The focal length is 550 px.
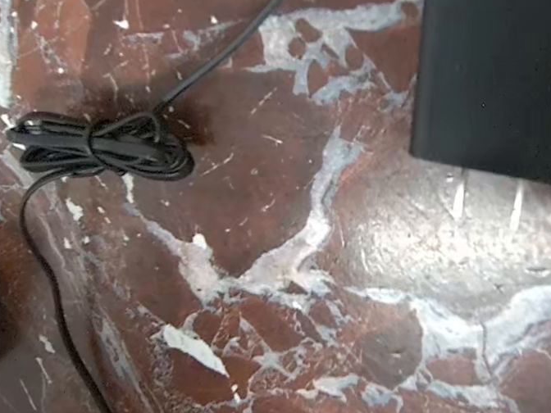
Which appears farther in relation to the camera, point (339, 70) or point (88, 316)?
point (88, 316)

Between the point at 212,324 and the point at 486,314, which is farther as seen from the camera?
the point at 212,324

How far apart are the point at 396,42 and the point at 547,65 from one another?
0.044 meters

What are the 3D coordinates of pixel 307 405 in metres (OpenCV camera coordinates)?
(0.012, 0.061, 0.190)

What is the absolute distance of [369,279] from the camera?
15.9cm

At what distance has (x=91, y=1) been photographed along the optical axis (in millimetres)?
166

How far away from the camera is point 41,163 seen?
180 mm

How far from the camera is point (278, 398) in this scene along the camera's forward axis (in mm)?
195

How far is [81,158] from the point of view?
174 millimetres

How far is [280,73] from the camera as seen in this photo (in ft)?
0.482

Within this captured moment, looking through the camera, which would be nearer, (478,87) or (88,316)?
(478,87)

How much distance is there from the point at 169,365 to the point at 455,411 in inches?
4.09

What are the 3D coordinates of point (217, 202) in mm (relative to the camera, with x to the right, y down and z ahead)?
(-17, -2, 174)

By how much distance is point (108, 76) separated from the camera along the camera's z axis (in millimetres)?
174

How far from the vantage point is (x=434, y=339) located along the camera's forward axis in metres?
0.158

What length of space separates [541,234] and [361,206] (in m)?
0.047

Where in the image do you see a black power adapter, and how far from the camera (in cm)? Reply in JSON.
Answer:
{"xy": [520, 31], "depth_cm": 9.2}

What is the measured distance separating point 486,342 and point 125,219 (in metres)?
0.120
